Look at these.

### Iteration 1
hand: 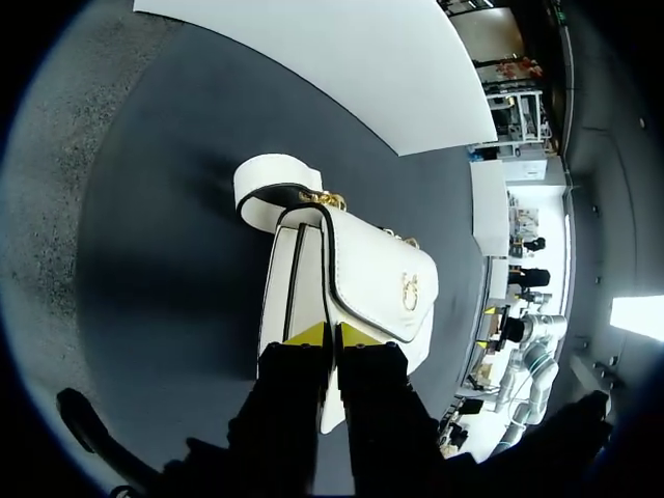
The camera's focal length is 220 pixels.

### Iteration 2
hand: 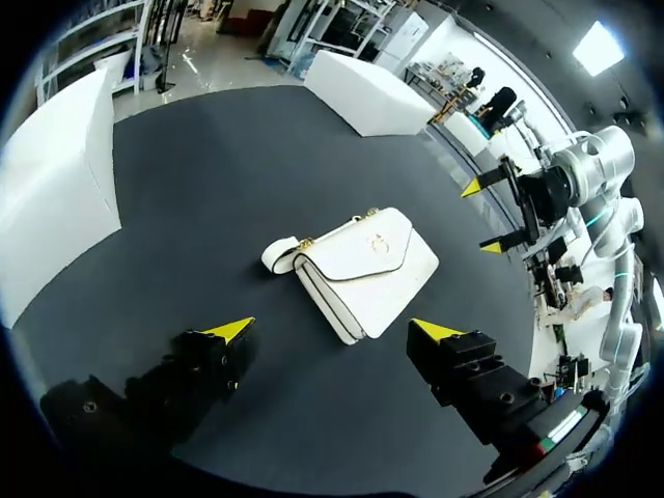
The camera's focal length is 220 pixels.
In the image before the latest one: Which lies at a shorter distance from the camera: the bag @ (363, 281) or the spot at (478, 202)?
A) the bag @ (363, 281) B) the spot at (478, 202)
A) the bag @ (363, 281)
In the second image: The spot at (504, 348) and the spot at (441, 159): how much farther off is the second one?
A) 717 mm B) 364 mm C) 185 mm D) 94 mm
B) 364 mm
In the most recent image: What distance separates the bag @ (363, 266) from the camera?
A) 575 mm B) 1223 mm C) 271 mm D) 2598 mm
C) 271 mm
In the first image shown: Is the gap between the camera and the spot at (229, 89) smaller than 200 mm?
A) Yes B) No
A) Yes
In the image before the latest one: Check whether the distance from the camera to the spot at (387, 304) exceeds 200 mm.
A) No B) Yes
A) No
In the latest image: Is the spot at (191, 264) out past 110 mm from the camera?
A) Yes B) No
A) Yes
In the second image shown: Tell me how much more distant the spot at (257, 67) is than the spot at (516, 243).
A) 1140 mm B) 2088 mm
B) 2088 mm
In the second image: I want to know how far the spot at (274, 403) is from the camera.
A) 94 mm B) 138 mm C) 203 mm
C) 203 mm
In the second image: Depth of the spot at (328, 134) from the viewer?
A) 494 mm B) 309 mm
A) 494 mm
